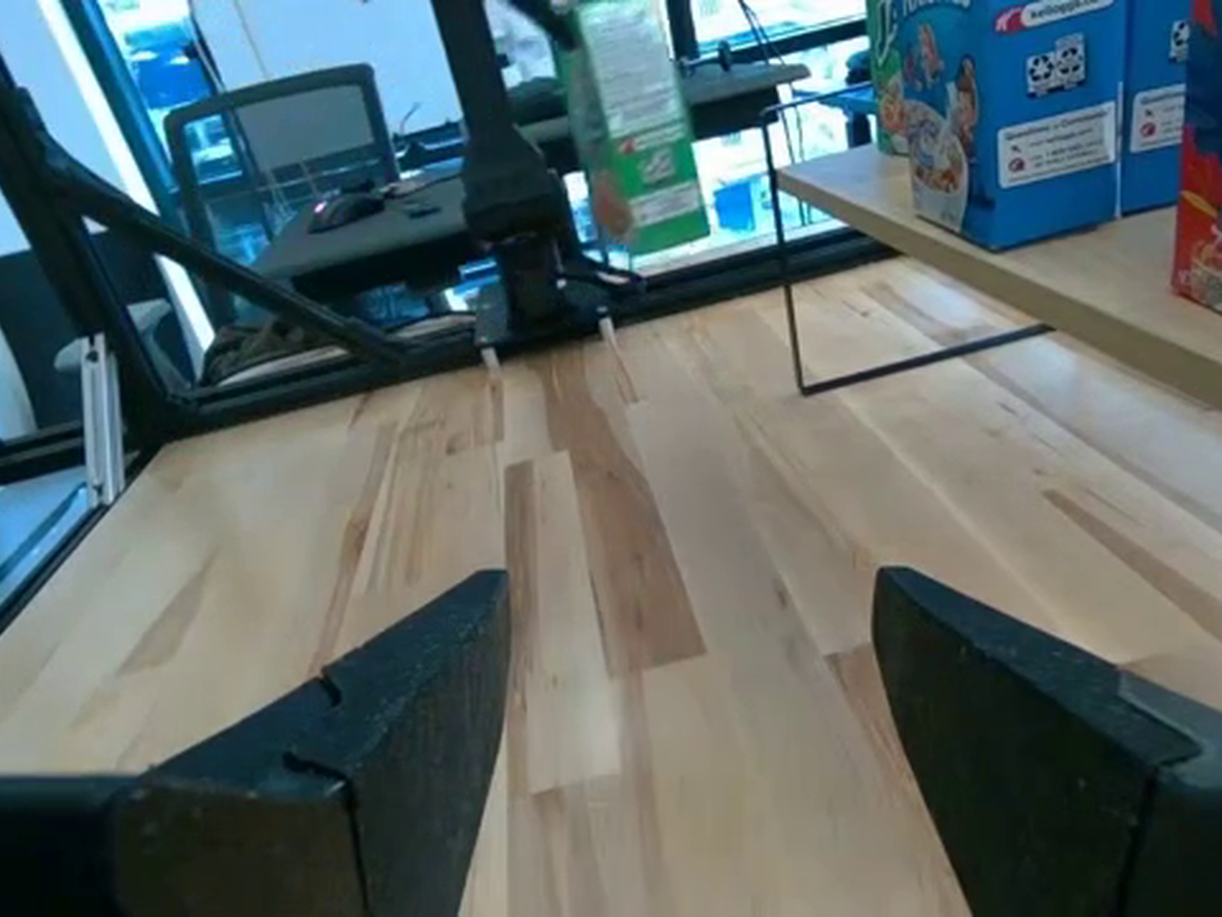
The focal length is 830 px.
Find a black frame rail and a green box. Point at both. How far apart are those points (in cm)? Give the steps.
Black frame rail: pixel (1011, 334), depth: about 56.2 cm
Green box: pixel (617, 72), depth: about 39.1 cm
Gap in the image plane: about 28.5 cm
Depth gap = 56.2 - 39.1 = 17.1 cm
Straight-line distance = sqrt(gap in the image plane^2 + depth gap^2) = sqrt(28.5^2 + 17.1^2) = 33.2 cm
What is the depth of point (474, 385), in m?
0.705
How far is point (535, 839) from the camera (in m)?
0.288
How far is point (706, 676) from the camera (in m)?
0.341
